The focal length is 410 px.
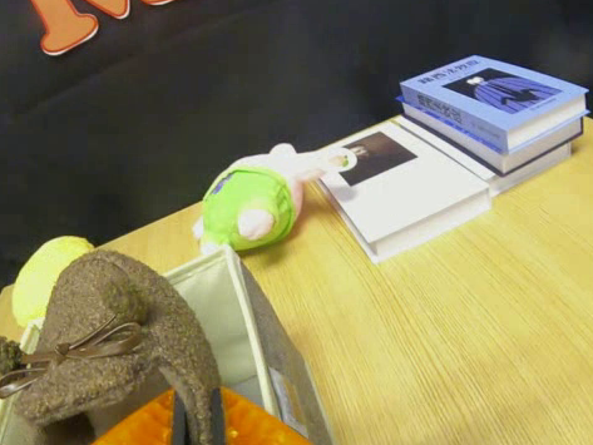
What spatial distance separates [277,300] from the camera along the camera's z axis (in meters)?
0.450

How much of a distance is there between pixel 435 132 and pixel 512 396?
42.6cm

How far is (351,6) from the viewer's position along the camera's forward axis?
27.28 inches

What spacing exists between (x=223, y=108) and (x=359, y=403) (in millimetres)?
623

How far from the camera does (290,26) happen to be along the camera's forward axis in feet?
2.253

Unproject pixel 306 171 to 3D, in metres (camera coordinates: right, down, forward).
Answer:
(0.014, -0.071, 0.495)

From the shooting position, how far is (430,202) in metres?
0.451

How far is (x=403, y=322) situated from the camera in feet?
1.214

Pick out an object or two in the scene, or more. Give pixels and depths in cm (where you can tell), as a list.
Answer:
- brown felt shoe (118, 350): 13.6 cm
- open storage box (263, 324)
- white book (408, 192): 48.3 cm
- thin dark bow (63, 351)
- yellow-green soft ball (45, 273): 49.0 cm

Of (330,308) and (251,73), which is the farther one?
(251,73)

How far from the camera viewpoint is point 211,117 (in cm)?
73.8

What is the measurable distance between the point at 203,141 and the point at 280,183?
0.339 meters

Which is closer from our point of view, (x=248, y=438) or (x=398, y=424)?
(x=248, y=438)

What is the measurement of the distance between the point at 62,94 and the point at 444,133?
652 millimetres

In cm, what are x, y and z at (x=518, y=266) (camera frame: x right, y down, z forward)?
(22.7, 4.9, 37.0)

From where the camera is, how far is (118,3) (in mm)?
577

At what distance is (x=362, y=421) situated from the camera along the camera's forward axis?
29.5 centimetres

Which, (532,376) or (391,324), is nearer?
(532,376)
